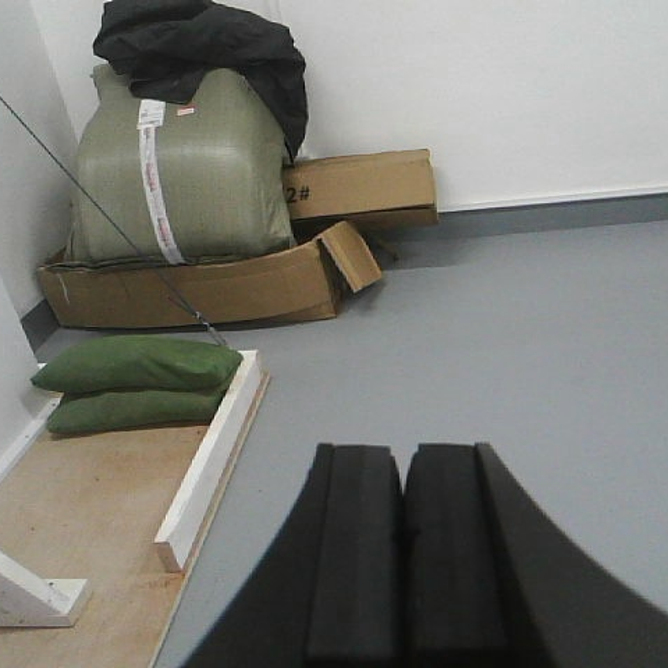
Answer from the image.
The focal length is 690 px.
1. Relative to the camera, what is the 3D location of the green sack? Give three values in mm along the axes x forward, y right, z up.
(1622, -626, -117)
